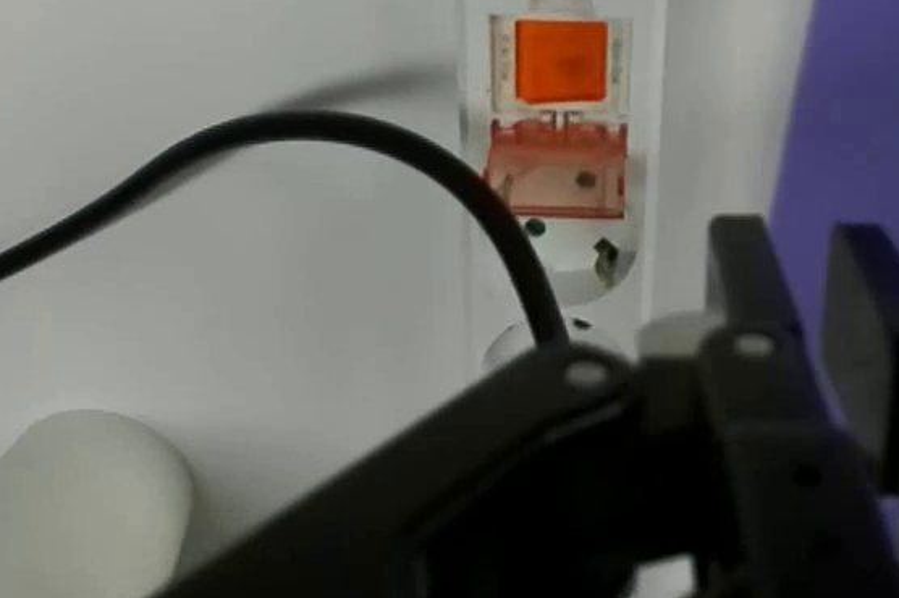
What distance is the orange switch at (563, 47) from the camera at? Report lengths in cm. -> The orange switch at (563, 47) appears at a camera distance of 27.7 centimeters.
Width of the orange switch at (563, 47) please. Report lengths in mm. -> Width-wise, the orange switch at (563, 47) comes in at 22 millimeters.
